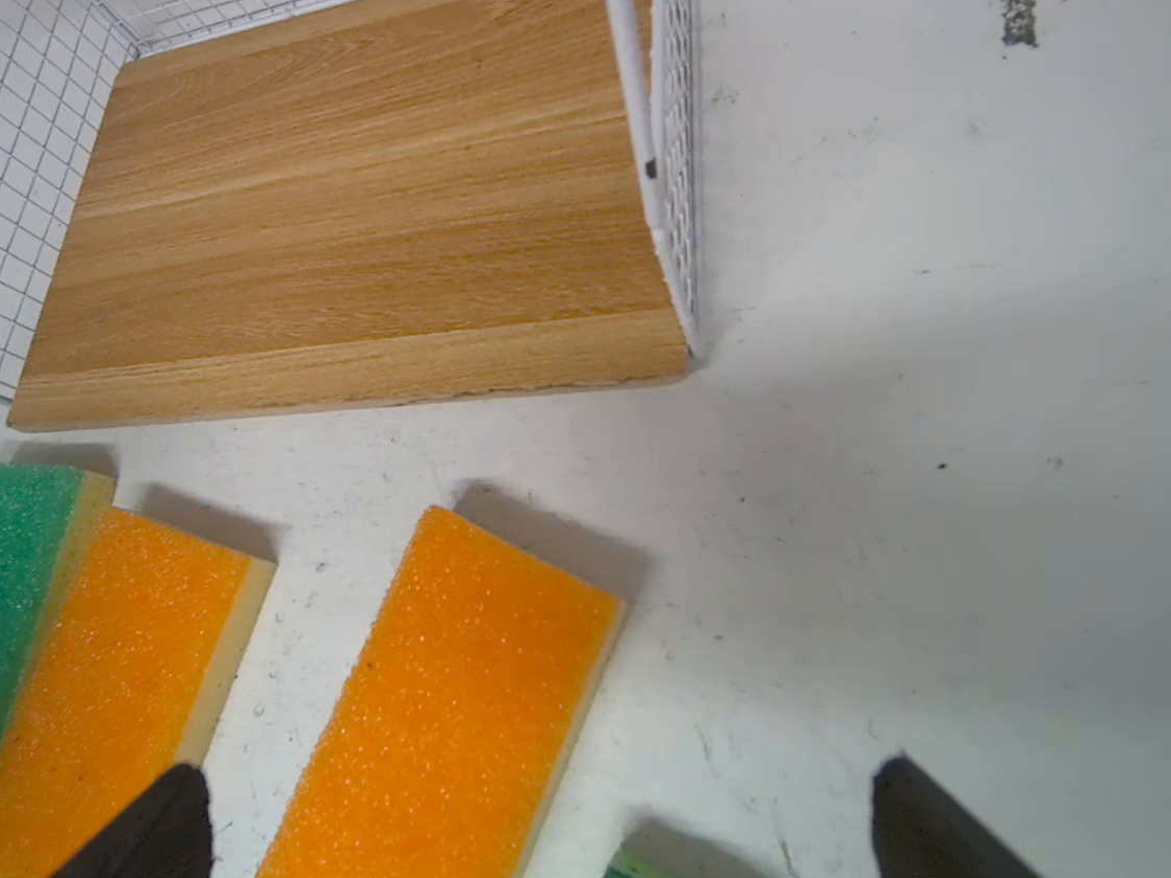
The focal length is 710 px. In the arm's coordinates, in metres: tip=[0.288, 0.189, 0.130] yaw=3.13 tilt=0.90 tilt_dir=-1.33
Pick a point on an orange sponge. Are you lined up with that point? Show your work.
Orange sponge: at (400, 850)
Where the gripper would land if lowered vertically: (662, 747)
Gap right in the image ≈ -0.073 m
Gap up in the image ≈ -0.025 m
Image right, in the arm's axes = (cos(yaw), sin(yaw)) = (cos(3.13), sin(3.13)) = (-1.000, 0.012)
Image up, in the arm's axes = (-sin(yaw), cos(yaw)) = (-0.012, -1.000)
Move = gap right * image right + gap up * image up = -0.073 * (-1.000, 0.012) + (-0.025) * (-0.012, -1.000) = (0.073, 0.024) m
Target = tip + move = (0.288, 0.189) + (0.073, 0.024) = (0.361, 0.213) m
Length of the move = sqrt(0.073^2 + 0.024^2) = 0.077 m
Lined up (within 0.02 m)? 0.077 >= 0.02, so no
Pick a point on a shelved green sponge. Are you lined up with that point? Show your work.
Shelved green sponge: at (16, 522)
Where the gripper would land if lowered vertically: (662, 747)
Gap right in the image ≈ -0.249 m
Gap up in the image ≈ 0.074 m
Image right, in the arm's axes = (cos(yaw), sin(yaw)) = (cos(3.13), sin(3.13)) = (-1.000, 0.012)
Image up, in the arm's axes = (-sin(yaw), cos(yaw)) = (-0.012, -1.000)
Move = gap right * image right + gap up * image up = -0.249 * (-1.000, 0.012) + 0.074 * (-0.012, -1.000) = (0.248, -0.077) m
Target = tip + move = (0.288, 0.189) + (0.248, -0.077) = (0.536, 0.112) m
Length of the move = sqrt(0.248^2 + (-0.077)^2) = 0.260 m
Lined up (within 0.02 m)? 0.260 >= 0.02, so no
